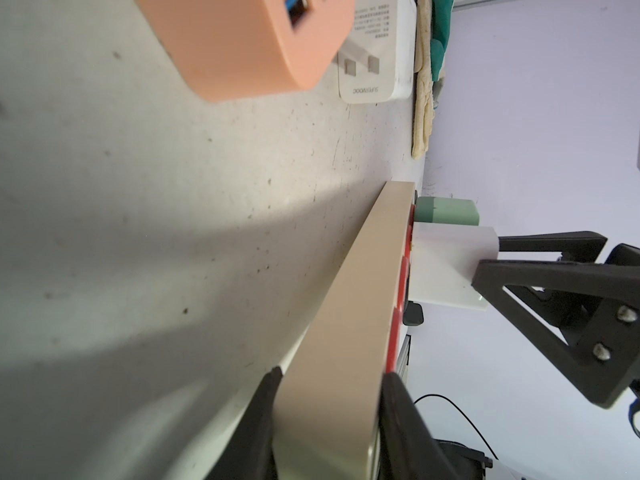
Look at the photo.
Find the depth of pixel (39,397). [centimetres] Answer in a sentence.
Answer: Pixel (39,397) sits 5.1 cm from the camera.
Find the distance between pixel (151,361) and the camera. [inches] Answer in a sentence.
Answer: Along the camera's viewing axis, pixel (151,361) is 2.7 in out.
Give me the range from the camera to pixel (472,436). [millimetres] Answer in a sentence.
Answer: Pixel (472,436) is at a depth of 648 mm.
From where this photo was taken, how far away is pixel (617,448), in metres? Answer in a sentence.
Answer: The estimated depth of pixel (617,448) from the camera is 0.523 m.
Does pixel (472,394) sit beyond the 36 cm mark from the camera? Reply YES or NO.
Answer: YES.
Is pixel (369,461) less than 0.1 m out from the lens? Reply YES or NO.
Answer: YES.
